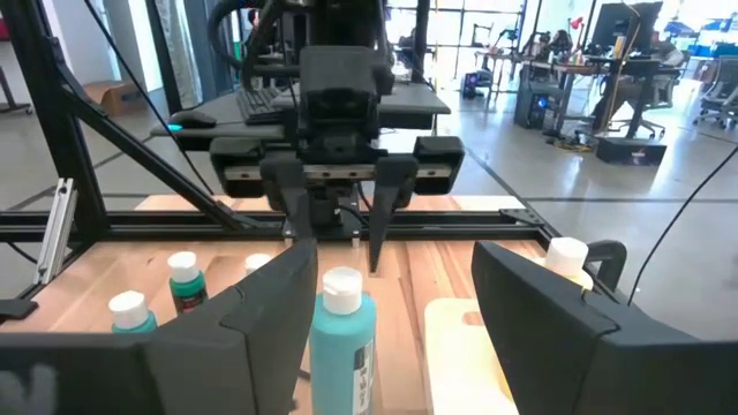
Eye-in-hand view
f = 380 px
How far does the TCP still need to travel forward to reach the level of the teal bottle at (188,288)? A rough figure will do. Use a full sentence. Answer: Only counting the approach direction, the teal bottle at (188,288) is forward of the fingertip plane by 0.23m.
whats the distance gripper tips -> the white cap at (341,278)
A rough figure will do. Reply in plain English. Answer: Straight-line range from the fingertips to the white cap at (341,278): 0.15m.
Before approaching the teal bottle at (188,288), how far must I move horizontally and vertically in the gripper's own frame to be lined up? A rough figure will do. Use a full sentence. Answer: The in-plane displacement from the gripper axis to the teal bottle at (188,288) amounts to 0.19m left and 0.15m down.
